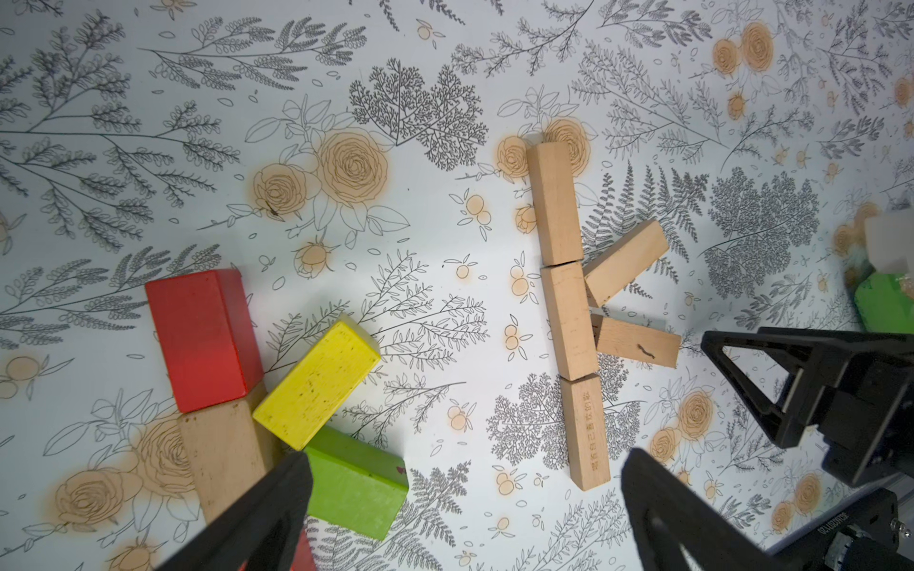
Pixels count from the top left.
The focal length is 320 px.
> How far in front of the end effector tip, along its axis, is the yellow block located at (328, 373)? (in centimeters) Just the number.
6.3
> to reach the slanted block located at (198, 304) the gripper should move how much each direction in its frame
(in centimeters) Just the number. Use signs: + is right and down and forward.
-12.0, -1.4, 6.4
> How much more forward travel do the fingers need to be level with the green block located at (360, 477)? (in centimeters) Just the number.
4.5
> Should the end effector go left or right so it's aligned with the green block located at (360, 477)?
left
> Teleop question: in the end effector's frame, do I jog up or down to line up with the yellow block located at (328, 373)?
down
